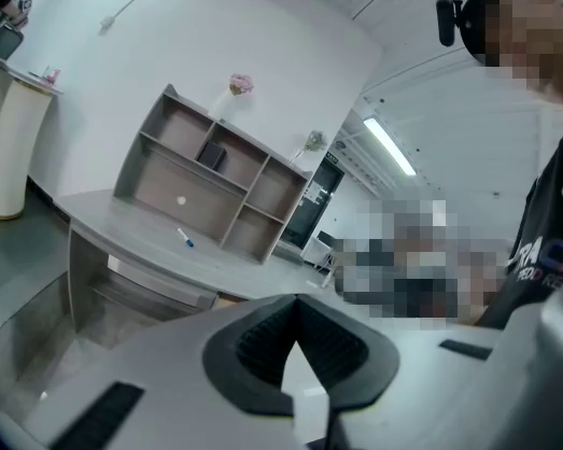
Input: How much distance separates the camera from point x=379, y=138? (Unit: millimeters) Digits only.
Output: 1463
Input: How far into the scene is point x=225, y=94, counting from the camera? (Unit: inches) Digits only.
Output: 23.4
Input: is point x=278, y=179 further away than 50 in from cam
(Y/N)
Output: N
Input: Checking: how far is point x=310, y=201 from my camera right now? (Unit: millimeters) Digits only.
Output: 3058
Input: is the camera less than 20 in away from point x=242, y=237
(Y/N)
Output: N
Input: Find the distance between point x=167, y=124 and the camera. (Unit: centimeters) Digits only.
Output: 60.5
